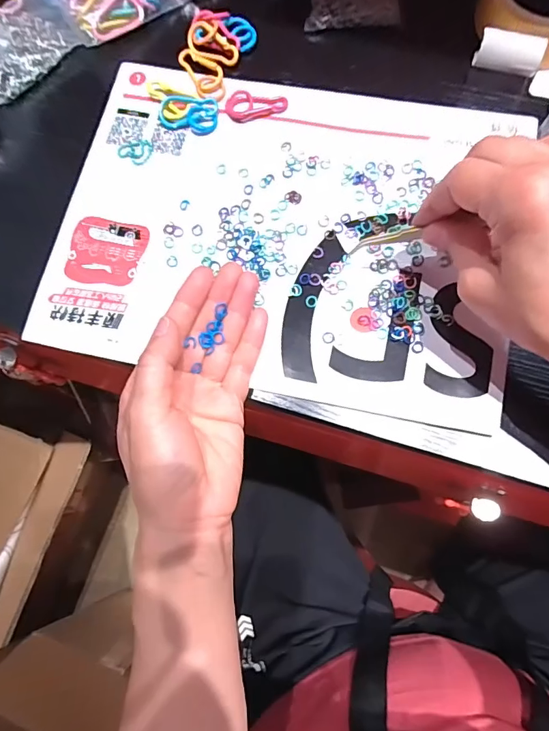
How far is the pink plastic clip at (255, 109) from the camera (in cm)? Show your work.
Edges: (224, 106), (287, 106)
Actual size ≈ 4.8 cm
Size in pixels = 287 - 224 = 63 px
Focal length ≈ 430 px
Depth = focal length * actual size / size in pixels = 430 * 4.8 / 63 = 32.8 cm
